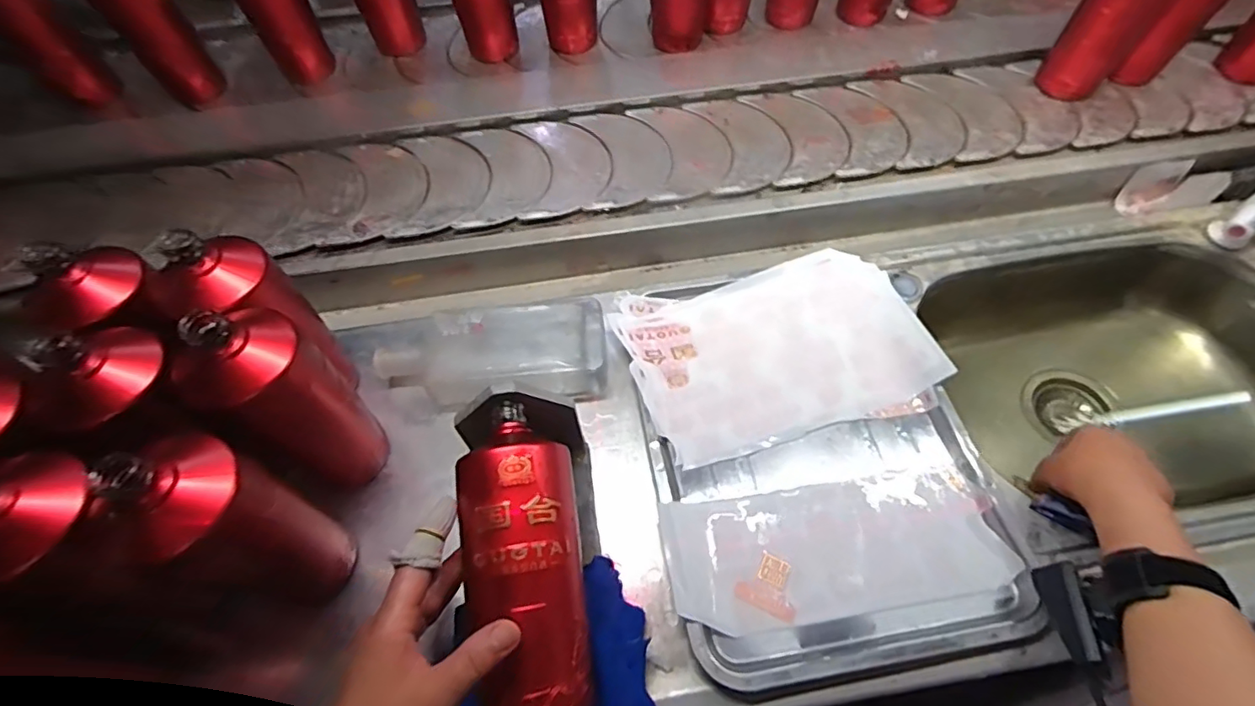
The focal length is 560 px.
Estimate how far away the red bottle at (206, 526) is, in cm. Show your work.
Opposite edges: (89, 473), (357, 551)
Real size ≈ 19.4 cm
Apparent size = √((357 - 89)² + (551 - 473)²) = 279 px
Depth = focal length · real size / apparent size = 560 · 19.4 / 279 = 38.9 cm
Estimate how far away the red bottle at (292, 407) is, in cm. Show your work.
Opposite edges: (176, 331), (389, 443)
Real size ≈ 19.1 cm
Apparent size = √((389 - 176)² + (443 - 331)²) = 241 px
Depth = focal length · real size / apparent size = 560 · 19.1 / 241 = 44.4 cm
